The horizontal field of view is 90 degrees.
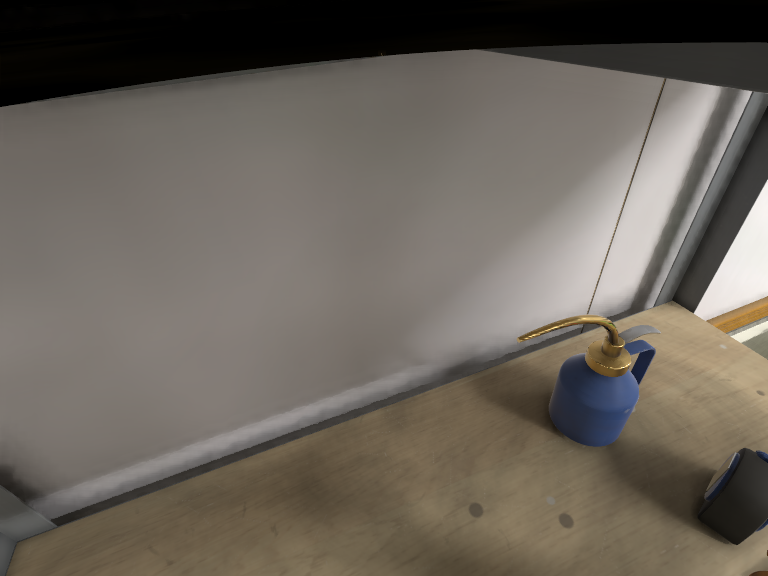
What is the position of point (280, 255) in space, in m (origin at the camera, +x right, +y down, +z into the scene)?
(-0.095, -0.030, 0.355)

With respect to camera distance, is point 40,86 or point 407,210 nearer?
point 40,86

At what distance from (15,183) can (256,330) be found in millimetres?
210

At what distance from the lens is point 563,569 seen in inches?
13.51

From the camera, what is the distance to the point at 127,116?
0.847 ft

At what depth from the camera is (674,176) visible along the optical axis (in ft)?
1.617

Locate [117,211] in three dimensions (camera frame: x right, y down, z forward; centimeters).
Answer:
(-19.8, -5.7, 28.7)

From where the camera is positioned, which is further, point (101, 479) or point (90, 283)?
point (101, 479)

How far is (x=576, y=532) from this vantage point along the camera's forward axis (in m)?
0.365

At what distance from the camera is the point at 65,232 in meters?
0.283

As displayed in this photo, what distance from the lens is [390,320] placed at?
453 mm

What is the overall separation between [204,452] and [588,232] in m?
0.547

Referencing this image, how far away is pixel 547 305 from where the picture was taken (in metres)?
0.549

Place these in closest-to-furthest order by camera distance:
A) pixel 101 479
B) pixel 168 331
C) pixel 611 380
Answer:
1. pixel 168 331
2. pixel 611 380
3. pixel 101 479

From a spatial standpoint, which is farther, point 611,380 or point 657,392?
point 657,392

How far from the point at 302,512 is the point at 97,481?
0.236 meters

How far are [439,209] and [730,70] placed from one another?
305 millimetres

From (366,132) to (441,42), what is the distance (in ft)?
1.062

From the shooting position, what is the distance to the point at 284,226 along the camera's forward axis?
34.1cm

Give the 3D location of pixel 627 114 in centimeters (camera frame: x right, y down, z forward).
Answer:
(25.8, -18.4, 41.0)

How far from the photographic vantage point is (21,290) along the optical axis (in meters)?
0.293

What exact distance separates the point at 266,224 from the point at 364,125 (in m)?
0.117

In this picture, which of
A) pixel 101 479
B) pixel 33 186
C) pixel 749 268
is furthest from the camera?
pixel 749 268
